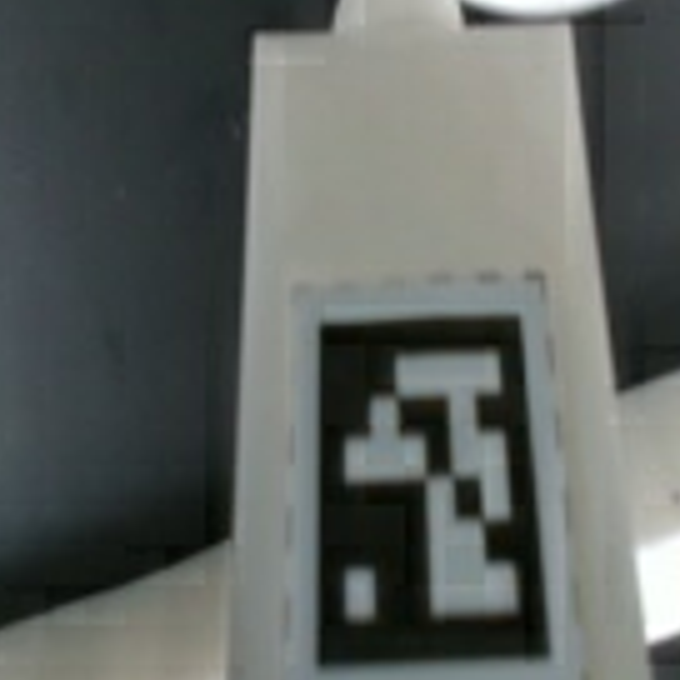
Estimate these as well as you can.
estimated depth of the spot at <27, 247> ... 18.6 centimetres.
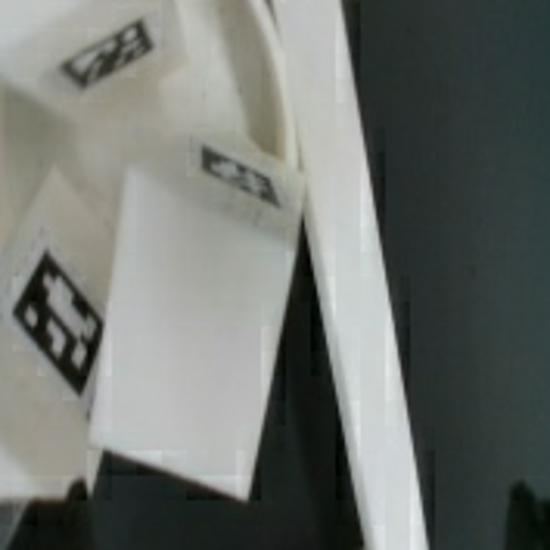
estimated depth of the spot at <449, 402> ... 22.5 centimetres.
